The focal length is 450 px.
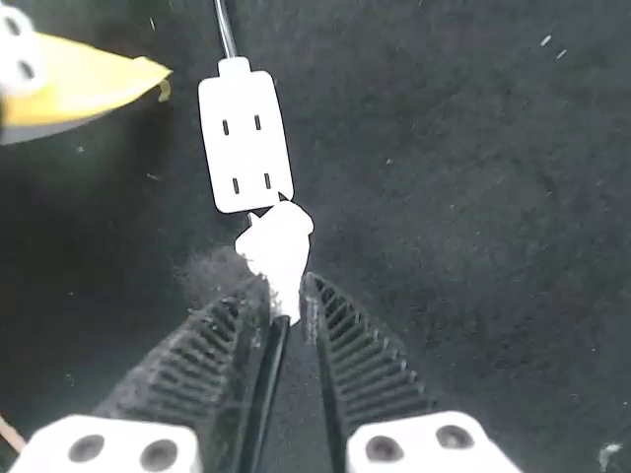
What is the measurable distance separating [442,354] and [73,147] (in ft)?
0.58

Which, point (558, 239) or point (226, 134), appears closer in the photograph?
point (226, 134)

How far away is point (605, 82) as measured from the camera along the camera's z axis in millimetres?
186

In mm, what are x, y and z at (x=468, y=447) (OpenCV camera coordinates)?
(26, 36, 74)

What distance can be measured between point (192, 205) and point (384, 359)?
117 millimetres

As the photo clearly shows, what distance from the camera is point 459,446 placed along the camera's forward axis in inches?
2.96

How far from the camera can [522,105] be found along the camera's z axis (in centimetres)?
18.6

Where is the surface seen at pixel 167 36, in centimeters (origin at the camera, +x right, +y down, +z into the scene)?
(-5.6, -7.6, 17.6)

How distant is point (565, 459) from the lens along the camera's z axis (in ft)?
0.68

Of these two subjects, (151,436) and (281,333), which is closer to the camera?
(151,436)

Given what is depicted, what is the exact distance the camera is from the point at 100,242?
18.6 cm

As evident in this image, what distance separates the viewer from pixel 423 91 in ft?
0.60

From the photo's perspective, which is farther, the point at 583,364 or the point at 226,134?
the point at 583,364

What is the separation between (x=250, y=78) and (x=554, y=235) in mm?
143

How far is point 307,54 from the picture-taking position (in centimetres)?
17.9

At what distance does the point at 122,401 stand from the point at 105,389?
13.0 cm

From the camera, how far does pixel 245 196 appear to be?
0.17 meters
